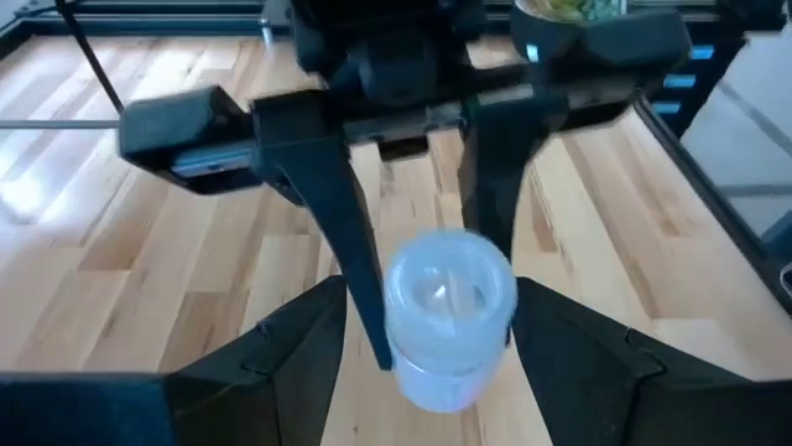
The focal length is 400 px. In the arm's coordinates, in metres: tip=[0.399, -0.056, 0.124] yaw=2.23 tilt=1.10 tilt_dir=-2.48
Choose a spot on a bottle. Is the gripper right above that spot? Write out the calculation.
Bottle: at (449, 276)
Where the gripper would land: (435, 296)
Gap right in the picture ≈ 0.002 m
Gap up in the picture ≈ -0.005 m (as if seen from straight overhead; perspective puts the point's pixel above the landing spot)
Picture right, in the arm's axes = (cos(yaw), sin(yaw)) = (cos(2.23), sin(2.23)) = (-0.612, 0.790)
Picture up, in the arm's axes = (-sin(yaw), cos(yaw)) = (-0.790, -0.612)
Move = gap right × picture right + gap up × picture up = 0.002 × (-0.612, 0.790) + (-0.005) × (-0.790, -0.612) = (0.003, 0.005) m
Goal = tip + move = (0.399, -0.056) + (0.003, 0.005) = (0.402, -0.051) m
Distance to move = √(0.003² + 0.005²) = 0.006 m
Lined up (within 0.02 m)? 0.006 < 0.02, so yes
